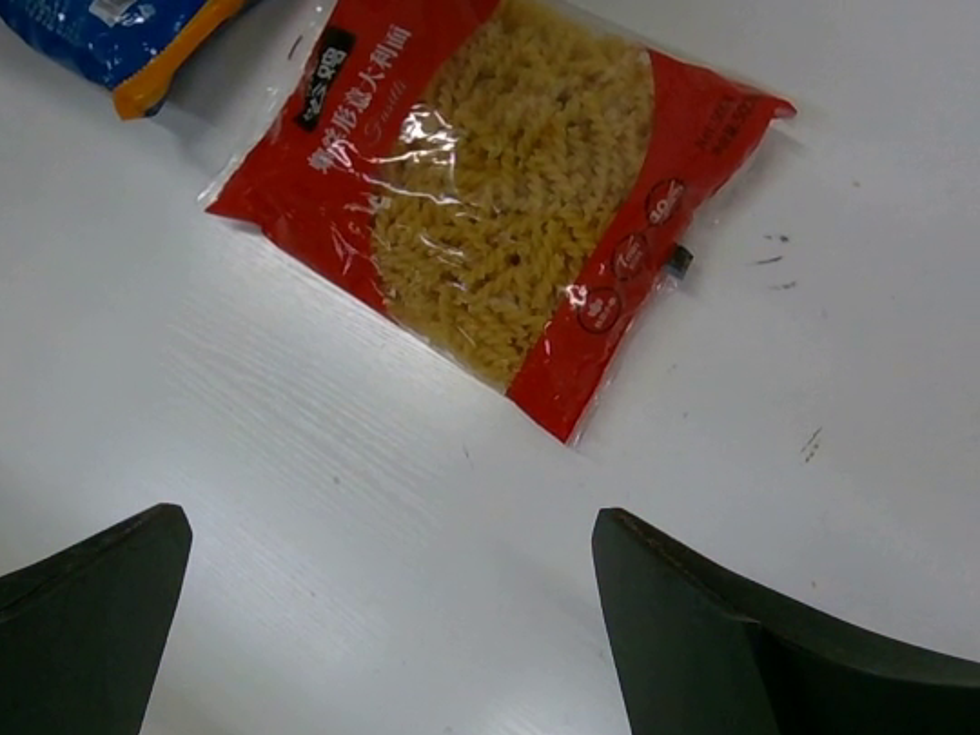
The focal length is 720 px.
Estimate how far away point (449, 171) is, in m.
0.324
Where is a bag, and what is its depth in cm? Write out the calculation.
Location: (494, 167)
Edge pixels: (318, 40), (663, 264)
Apparent size = sqrt((663 - 318)^2 + (264 - 40)^2) = 411 px
Real size ≈ 19.7 cm
Distance = focal length * real size / apparent size = 720 * 19.7 / 411 = 34.5 cm
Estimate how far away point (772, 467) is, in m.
0.331
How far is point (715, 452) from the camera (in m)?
0.337
